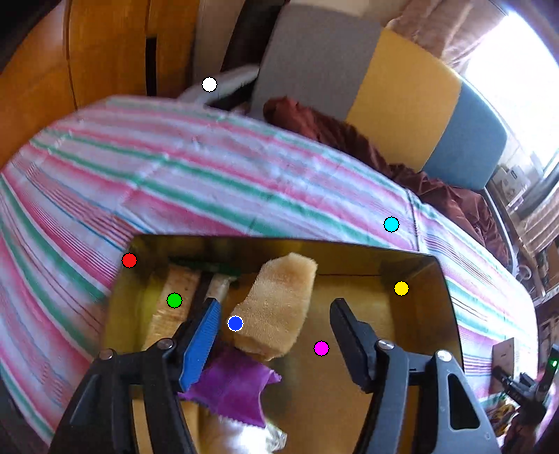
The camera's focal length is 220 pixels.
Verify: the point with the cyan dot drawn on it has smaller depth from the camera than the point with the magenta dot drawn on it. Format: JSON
{"result": false}
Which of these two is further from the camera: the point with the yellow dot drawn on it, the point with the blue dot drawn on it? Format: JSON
{"result": "point with the yellow dot drawn on it"}
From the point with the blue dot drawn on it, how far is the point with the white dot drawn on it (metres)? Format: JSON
{"result_m": 0.608}
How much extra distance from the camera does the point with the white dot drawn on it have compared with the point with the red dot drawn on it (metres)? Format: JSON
{"result_m": 0.324}
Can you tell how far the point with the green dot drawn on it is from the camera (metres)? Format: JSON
{"result_m": 0.135}
